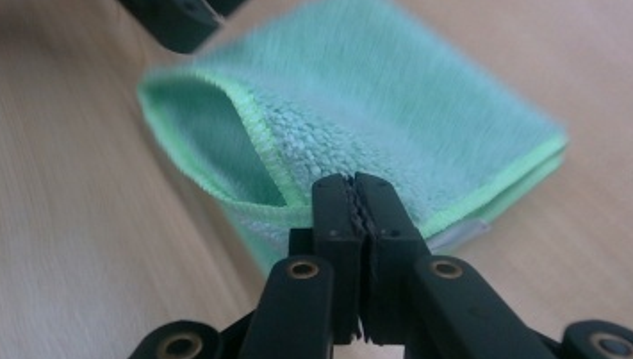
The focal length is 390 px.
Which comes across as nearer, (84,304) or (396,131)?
(84,304)

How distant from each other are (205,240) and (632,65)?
22.3cm

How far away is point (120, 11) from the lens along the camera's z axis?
0.705 feet

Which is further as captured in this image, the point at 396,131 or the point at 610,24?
the point at 610,24

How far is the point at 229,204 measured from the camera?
5.01 inches

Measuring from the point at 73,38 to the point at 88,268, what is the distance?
0.130 meters

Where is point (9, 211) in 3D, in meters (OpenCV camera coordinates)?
(-0.126, 0.013, 0.158)

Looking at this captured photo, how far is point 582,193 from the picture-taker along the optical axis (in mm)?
161

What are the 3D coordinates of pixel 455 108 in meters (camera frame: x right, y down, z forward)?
(0.061, -0.031, 0.171)

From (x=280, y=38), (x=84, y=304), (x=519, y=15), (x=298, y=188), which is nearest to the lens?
(x=298, y=188)

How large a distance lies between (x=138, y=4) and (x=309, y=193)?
0.280 ft

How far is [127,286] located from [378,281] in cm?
10.8

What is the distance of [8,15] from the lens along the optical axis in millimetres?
213

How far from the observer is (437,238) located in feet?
0.402

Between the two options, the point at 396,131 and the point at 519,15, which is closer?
the point at 396,131

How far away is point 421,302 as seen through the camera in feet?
0.216

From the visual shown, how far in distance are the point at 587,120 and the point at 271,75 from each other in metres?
0.147

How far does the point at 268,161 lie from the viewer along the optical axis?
119 mm

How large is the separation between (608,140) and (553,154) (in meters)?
0.049

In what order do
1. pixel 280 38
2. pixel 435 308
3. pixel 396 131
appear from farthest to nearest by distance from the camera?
pixel 280 38
pixel 396 131
pixel 435 308

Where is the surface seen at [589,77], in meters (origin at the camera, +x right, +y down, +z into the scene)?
(0.135, -0.050, 0.191)

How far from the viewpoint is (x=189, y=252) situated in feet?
0.491

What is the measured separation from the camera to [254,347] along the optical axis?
5.3 centimetres
